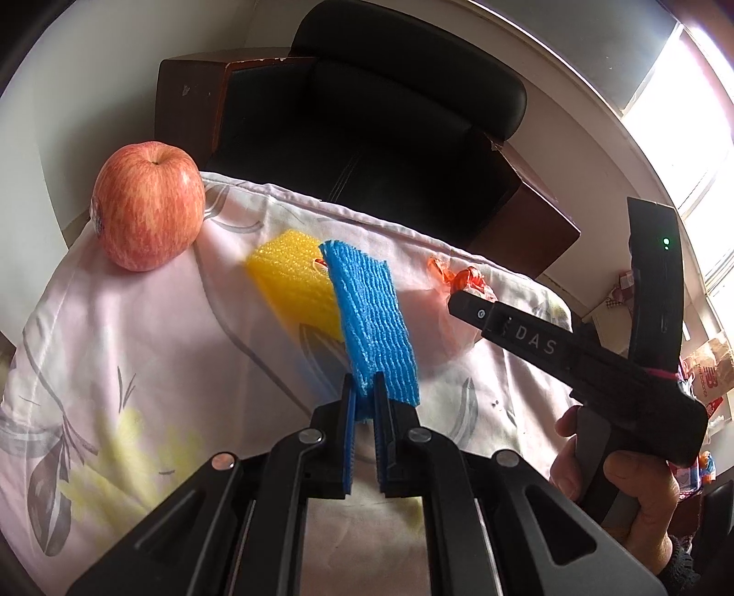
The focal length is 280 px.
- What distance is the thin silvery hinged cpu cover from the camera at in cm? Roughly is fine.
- can't see any thin silvery hinged cpu cover
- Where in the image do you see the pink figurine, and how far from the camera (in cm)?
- can't see any pink figurine
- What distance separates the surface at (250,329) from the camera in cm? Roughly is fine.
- around 15 centimetres
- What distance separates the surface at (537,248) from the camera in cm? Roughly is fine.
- around 47 centimetres
